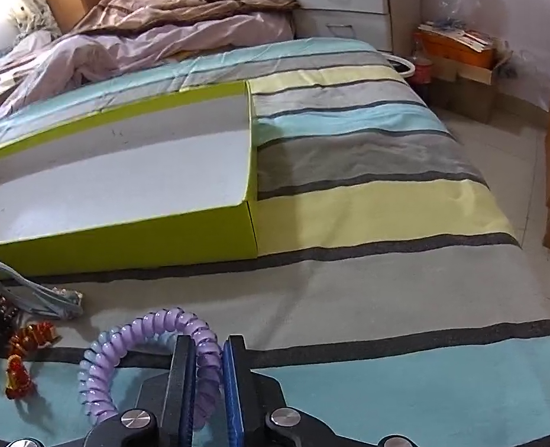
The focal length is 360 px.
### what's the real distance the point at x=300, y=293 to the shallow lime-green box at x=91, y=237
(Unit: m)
0.101 m

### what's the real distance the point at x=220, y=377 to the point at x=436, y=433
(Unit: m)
0.080 m

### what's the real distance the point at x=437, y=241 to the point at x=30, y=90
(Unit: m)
0.873 m

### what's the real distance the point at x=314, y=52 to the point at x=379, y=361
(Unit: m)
0.380 m

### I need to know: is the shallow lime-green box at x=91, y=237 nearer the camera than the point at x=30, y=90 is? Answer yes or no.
yes

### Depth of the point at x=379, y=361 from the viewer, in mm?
128 mm

